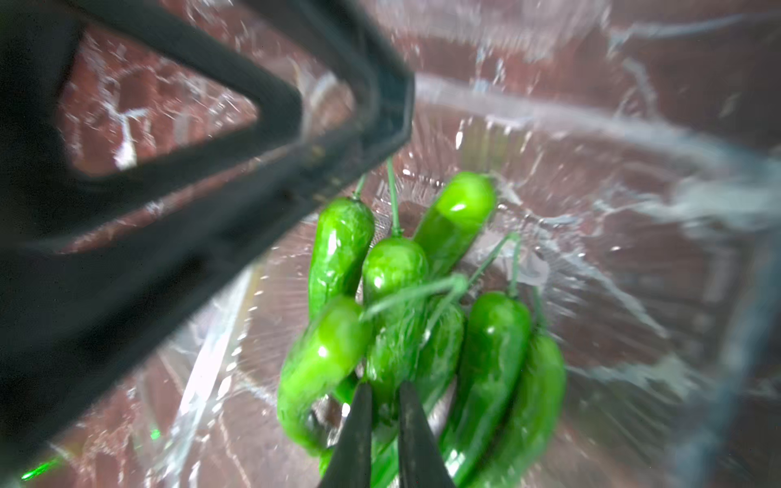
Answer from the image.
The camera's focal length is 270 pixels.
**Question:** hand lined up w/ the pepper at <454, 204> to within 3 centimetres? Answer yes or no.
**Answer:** No.

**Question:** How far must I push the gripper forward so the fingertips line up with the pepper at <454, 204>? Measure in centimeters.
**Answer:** 4.5 centimetres ahead.

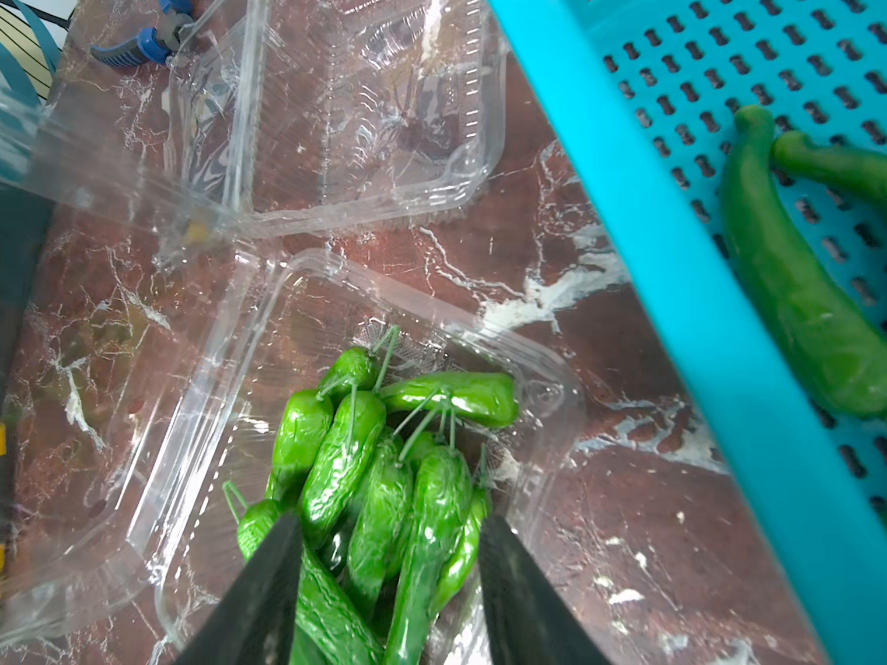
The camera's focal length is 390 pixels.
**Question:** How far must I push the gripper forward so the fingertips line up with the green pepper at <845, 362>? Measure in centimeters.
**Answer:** 3.5 centimetres ahead.

